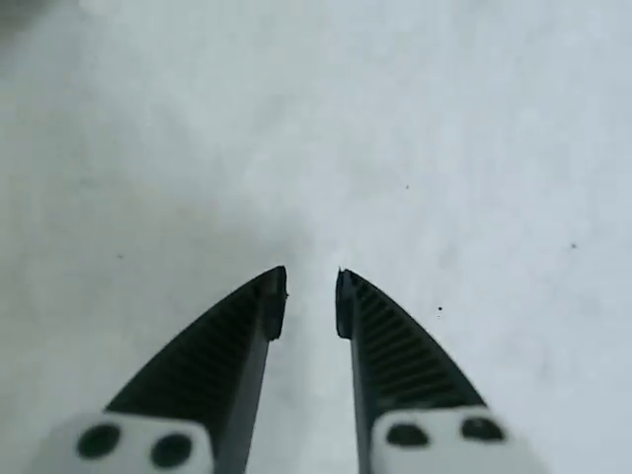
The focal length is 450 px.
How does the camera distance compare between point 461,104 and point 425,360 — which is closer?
point 425,360

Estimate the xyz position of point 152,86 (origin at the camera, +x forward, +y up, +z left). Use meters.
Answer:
(0.156, 0.050, 0.055)

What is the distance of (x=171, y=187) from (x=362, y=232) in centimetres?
7.0

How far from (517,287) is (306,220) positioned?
3.21 inches

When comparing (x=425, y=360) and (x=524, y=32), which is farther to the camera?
(x=524, y=32)

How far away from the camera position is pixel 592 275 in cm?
16.7

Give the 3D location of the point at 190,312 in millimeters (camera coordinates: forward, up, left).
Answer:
(159, -29, 43)

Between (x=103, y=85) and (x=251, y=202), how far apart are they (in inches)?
2.54

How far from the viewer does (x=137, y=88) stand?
15.6cm

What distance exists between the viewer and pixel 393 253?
0.534 feet

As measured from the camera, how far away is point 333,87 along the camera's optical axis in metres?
0.161

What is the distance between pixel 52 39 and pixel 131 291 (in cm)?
9.1

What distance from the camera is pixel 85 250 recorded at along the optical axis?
0.513 ft

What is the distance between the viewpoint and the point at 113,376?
0.520ft

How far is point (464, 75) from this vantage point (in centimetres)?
16.4

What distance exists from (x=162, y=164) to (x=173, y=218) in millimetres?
19

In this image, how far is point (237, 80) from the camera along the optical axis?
15.8 cm

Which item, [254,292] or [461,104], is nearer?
[254,292]

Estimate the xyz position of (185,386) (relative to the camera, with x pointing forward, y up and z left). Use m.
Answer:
(0.089, -0.031, 0.025)

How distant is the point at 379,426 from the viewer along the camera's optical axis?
0.078 m
